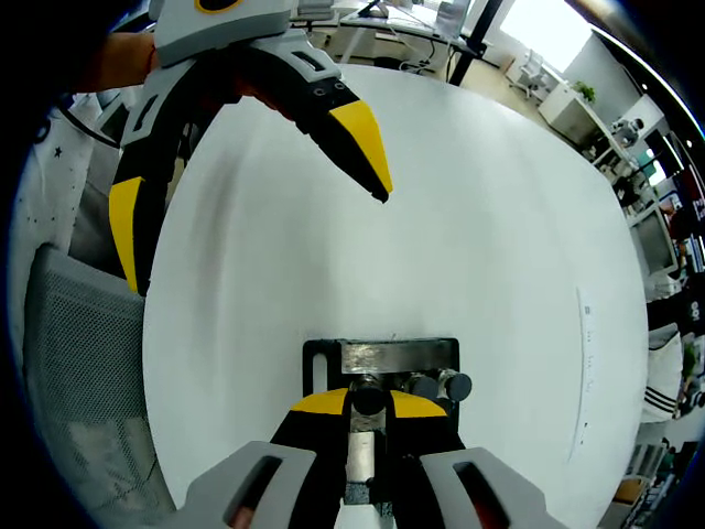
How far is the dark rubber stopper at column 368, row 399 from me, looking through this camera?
4.5 in
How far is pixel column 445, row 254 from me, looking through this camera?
9.0 in
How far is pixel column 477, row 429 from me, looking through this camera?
7.2 in
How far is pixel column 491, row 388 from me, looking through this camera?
7.8 in
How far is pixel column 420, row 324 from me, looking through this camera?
8.1 in
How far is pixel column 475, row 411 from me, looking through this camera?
7.4 in
